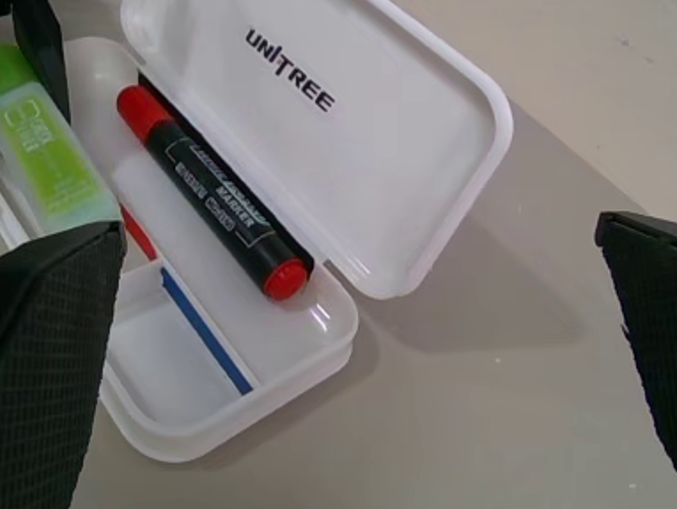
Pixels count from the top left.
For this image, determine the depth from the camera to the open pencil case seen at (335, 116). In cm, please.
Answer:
Its depth is about 26.5 centimetres.
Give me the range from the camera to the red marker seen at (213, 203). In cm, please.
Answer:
It's about 27.1 centimetres away.
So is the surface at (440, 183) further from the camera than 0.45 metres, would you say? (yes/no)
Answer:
no
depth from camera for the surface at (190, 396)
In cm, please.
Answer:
About 23.9 centimetres from the camera.
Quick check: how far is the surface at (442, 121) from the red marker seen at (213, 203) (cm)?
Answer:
That's roughly 9.4 centimetres.
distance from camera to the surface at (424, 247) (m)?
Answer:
It's roughly 0.249 metres from the lens.
